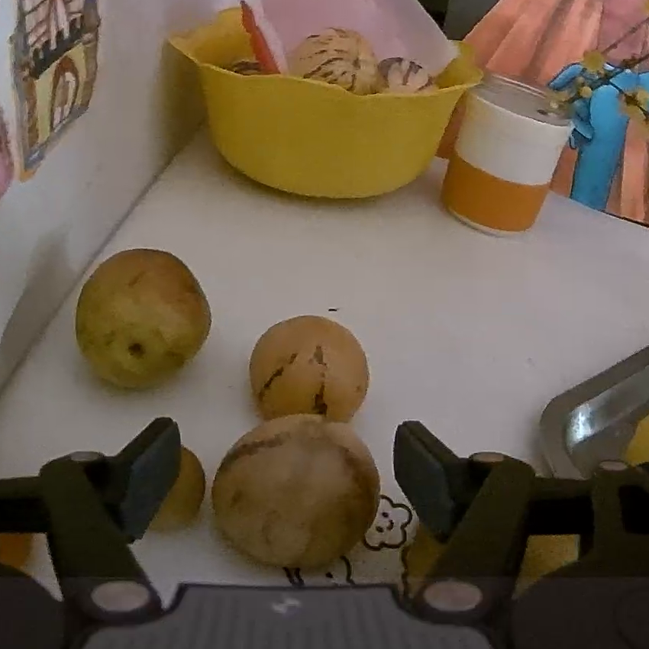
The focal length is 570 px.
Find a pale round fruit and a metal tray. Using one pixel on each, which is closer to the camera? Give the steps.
Pale round fruit: at (296, 490), depth: about 15.1 cm
Metal tray: at (589, 424), depth: about 23.1 cm
Compare the depths: 15.1 < 23.1
Answer: pale round fruit
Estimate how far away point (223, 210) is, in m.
0.355
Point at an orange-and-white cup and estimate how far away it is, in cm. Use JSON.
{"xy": [512, 135], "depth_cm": 34.8}
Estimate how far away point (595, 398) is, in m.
0.234
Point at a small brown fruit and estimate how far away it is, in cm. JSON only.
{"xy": [195, 476], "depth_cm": 16.8}
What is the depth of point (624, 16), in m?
0.581
